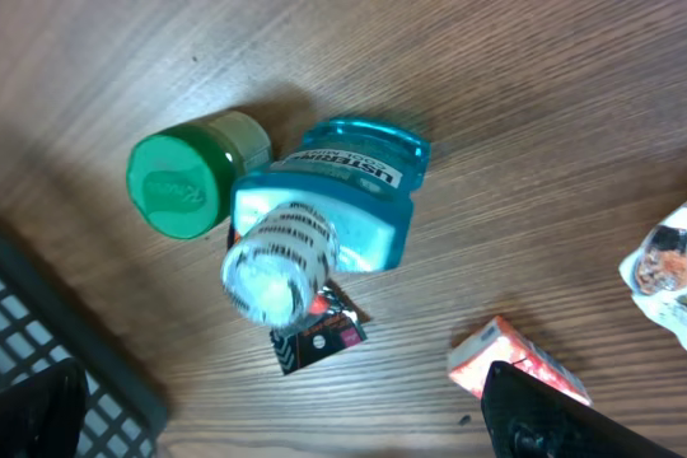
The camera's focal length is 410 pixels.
- What move in the plane perpendicular to the gripper's axis makes the tool tip face the blue mouthwash bottle near 321,204 head-on?
- Right by 13mm, then up by 15mm.
- Along the approach direction, how far must the gripper still advance to reach the blue mouthwash bottle near 321,204?
[a] 154mm [b] 34mm [c] 73mm [d] 16mm
- c
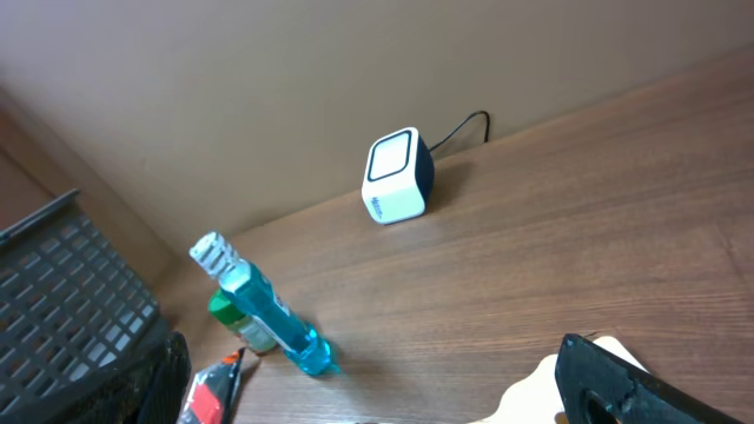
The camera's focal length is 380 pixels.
- Along the approach direction, how far must the gripper still advance to reach the blue mouthwash bottle near 244,283?
[a] 1300mm [b] 205mm [c] 702mm [d] 379mm
- b
